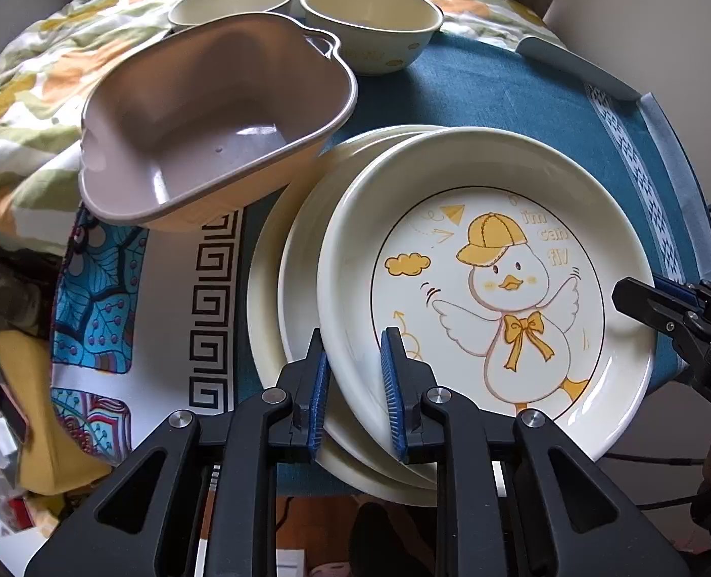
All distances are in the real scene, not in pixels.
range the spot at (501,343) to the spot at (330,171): 11.4 centimetres
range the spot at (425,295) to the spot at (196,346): 11.6 centimetres
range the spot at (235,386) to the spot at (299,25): 21.4 centimetres
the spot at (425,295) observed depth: 13.9 centimetres
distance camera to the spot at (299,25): 14.1 centimetres
